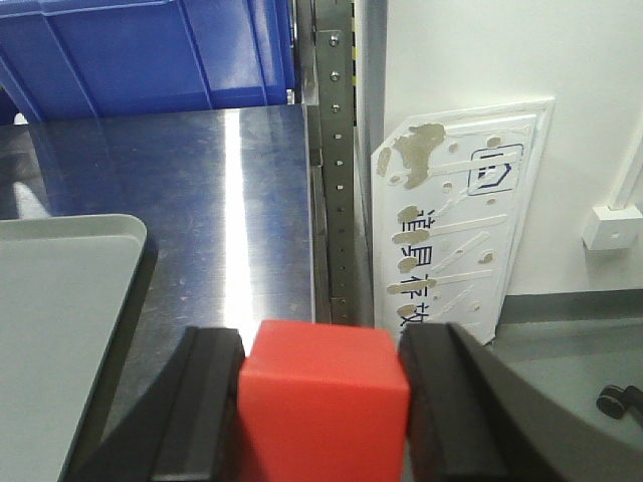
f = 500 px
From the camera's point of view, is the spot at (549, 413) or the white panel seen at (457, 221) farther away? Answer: white panel seen at (457, 221)
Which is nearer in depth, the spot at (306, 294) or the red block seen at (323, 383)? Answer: red block seen at (323, 383)
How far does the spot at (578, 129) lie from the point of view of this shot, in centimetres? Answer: 86.6
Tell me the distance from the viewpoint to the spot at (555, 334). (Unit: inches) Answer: 47.6
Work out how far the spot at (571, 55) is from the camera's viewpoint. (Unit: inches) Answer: 30.6
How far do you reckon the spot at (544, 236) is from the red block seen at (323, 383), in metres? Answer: 1.041
